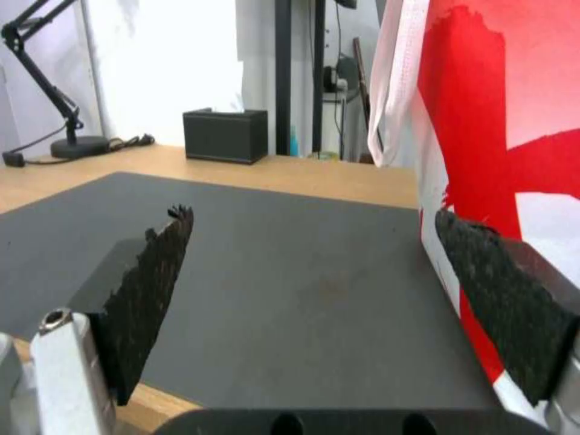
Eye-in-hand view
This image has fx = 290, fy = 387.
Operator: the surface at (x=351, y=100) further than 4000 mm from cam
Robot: nope
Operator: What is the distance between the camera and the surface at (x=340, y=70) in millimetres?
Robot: Roughly 2494 mm from the viewpoint.
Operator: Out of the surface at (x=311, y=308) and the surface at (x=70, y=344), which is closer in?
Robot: Pretty sure it's the surface at (x=70, y=344).
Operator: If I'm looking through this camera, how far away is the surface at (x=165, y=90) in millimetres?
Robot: It's roughly 931 mm from the lens.
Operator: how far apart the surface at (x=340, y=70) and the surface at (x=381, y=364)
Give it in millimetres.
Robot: Straight line: 2486 mm.
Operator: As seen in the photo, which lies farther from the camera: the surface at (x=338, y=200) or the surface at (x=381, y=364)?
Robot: That would be the surface at (x=338, y=200).
